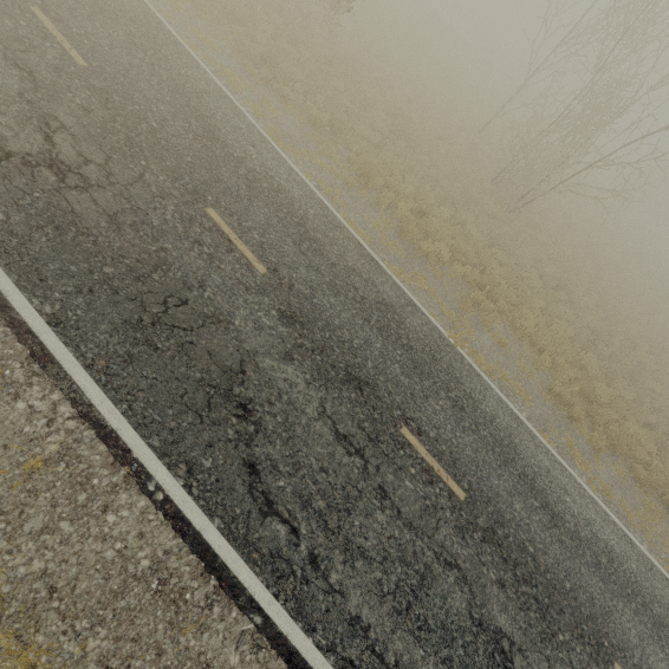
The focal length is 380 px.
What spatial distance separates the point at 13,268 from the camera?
17.3 ft

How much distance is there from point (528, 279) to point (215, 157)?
12.5 meters

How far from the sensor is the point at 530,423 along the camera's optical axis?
32.9ft

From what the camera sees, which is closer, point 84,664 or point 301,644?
point 84,664

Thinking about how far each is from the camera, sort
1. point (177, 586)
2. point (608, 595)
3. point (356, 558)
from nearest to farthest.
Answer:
1. point (177, 586)
2. point (356, 558)
3. point (608, 595)

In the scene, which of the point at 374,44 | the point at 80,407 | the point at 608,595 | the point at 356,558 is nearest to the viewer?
the point at 80,407

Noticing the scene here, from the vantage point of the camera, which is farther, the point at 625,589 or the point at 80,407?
the point at 625,589

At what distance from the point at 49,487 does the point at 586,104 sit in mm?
20164

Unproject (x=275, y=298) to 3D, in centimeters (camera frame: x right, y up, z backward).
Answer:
(-114, 71, -737)

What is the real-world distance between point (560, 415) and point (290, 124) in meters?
12.2

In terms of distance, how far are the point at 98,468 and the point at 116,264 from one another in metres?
3.11

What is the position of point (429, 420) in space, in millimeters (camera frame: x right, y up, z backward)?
(1985, -1776, -7894)

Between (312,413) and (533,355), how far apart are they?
9.26 meters

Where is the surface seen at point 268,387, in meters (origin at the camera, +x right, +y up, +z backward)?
(-1.09, -0.87, -6.33)

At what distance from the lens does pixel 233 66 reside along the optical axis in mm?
11734

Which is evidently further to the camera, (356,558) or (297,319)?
(297,319)

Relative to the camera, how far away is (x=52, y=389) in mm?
4927

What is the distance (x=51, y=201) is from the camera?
6011 mm

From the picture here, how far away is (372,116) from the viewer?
14.8m

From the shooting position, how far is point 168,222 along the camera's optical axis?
694cm

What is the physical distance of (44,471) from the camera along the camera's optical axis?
14.8 feet

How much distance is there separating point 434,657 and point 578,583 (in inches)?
164

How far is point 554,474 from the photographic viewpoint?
9334 millimetres
